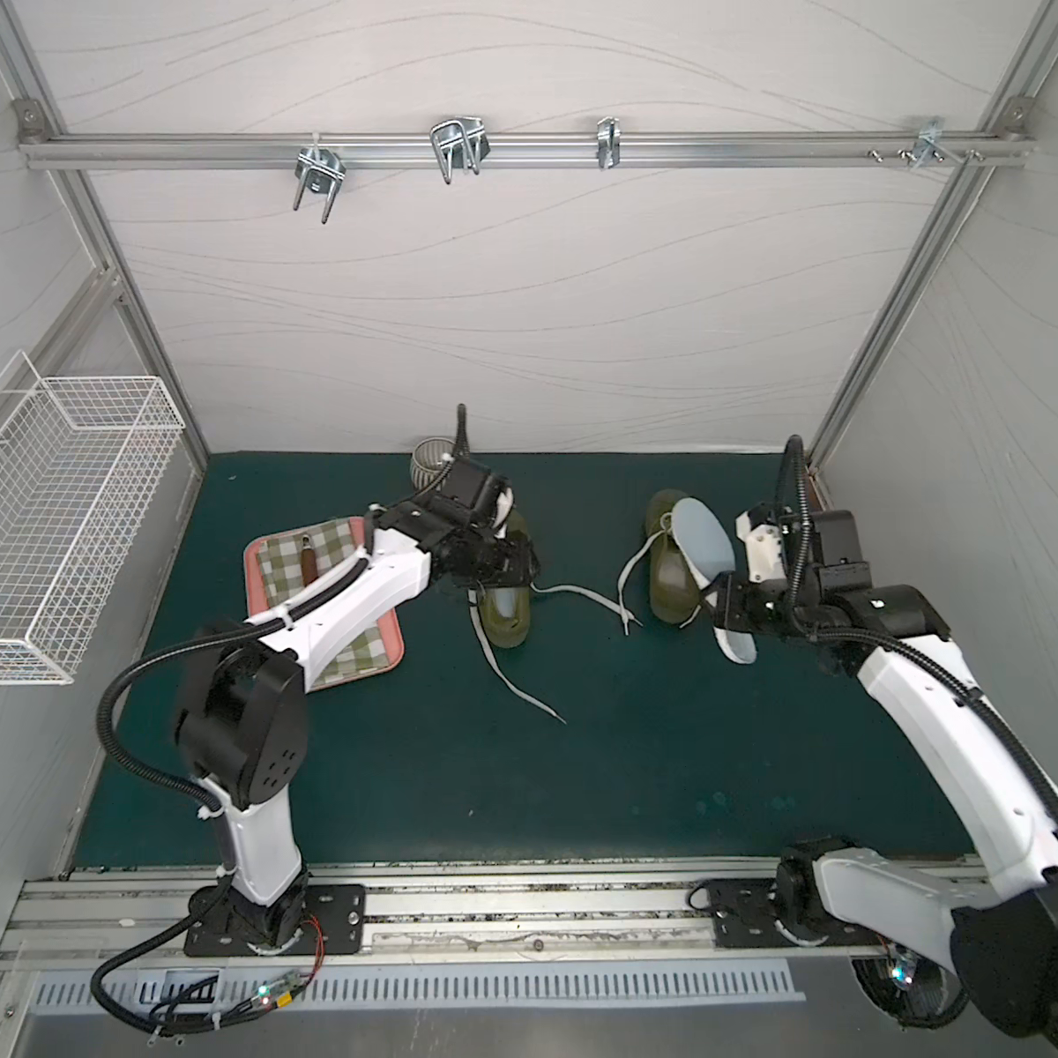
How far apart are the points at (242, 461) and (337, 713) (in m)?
0.567
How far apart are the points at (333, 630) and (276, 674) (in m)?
0.066
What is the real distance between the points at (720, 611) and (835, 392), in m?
0.675
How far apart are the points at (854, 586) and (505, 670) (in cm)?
50.4
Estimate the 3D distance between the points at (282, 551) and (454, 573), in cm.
52.3
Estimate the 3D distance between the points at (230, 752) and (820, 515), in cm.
54.6
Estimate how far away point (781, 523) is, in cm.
63.0
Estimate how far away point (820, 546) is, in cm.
59.6
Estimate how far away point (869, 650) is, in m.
0.527
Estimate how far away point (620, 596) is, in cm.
102.5
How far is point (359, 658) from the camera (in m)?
0.958
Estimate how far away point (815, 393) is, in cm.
116.9
